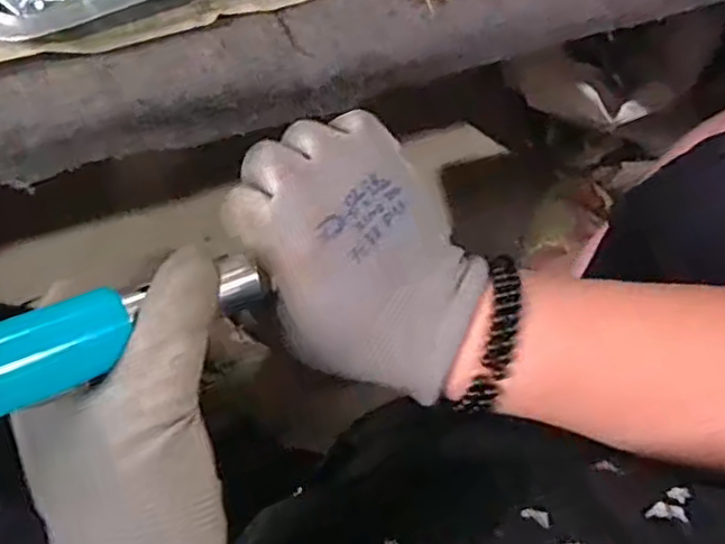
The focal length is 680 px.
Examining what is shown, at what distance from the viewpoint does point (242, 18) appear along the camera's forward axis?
315 mm

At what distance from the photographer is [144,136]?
13.37 inches

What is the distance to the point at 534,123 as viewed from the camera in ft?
3.079

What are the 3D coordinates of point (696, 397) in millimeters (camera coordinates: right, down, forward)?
(136, 49, 302)

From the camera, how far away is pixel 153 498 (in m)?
0.234

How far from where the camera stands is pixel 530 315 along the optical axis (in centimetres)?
31.4

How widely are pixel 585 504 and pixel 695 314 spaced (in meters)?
0.112

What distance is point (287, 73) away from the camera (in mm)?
319

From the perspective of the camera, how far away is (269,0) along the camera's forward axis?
318 mm

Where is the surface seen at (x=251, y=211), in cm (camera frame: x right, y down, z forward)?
(-4.7, -2.7, 27.4)

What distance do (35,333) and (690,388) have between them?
0.851ft

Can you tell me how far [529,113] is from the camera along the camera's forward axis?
935 millimetres

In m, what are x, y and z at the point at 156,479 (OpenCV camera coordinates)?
(-0.071, 0.068, 0.234)

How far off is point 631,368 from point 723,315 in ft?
0.159

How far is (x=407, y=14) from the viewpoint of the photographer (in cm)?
32.5
